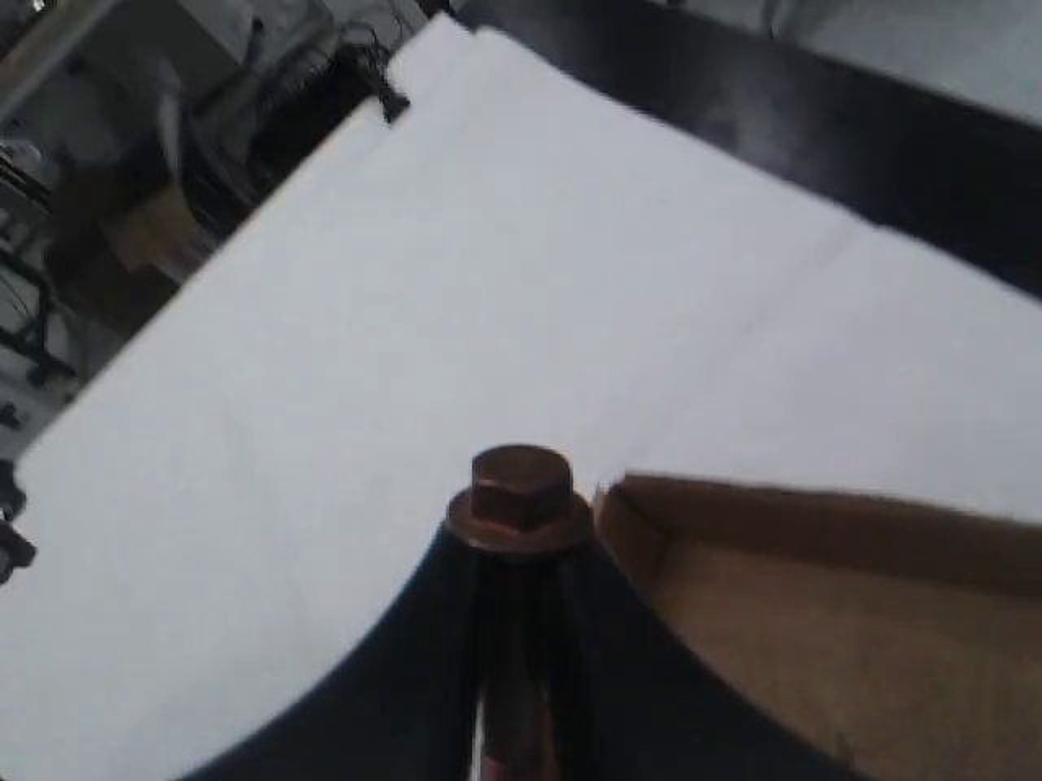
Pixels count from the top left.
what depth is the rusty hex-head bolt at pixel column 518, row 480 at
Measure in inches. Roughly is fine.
Somewhere near 4 inches.
